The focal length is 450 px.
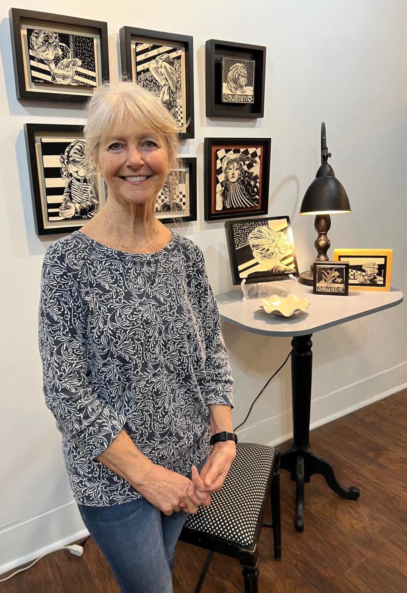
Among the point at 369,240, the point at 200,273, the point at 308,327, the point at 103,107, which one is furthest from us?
the point at 369,240

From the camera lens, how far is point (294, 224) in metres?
2.13

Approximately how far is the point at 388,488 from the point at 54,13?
224 cm

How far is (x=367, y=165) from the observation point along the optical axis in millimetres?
2311

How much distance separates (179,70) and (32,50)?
52 centimetres

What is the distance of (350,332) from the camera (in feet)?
8.26

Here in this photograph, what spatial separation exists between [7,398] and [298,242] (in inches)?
55.8

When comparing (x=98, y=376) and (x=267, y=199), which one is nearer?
(x=98, y=376)

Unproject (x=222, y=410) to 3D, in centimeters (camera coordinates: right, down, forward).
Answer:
(5, 30, 120)

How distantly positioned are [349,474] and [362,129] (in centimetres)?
167

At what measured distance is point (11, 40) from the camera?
1330mm

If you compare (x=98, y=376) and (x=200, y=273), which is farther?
(x=200, y=273)

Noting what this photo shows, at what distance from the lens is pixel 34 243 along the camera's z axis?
1.53 meters

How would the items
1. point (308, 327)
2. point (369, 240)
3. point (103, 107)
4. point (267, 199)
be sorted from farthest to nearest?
point (369, 240)
point (267, 199)
point (308, 327)
point (103, 107)

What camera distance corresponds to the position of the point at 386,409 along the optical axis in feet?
8.70

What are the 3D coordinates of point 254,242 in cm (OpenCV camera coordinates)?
(21, -23, 191)

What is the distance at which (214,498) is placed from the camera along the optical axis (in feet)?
4.22

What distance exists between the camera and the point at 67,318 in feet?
3.00

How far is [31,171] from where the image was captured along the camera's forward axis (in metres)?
1.43

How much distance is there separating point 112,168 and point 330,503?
170 cm

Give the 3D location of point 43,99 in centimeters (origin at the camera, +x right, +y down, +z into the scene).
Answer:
(-50, -61, 140)

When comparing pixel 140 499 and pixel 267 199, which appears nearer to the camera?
pixel 140 499

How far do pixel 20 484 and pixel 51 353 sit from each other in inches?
40.1
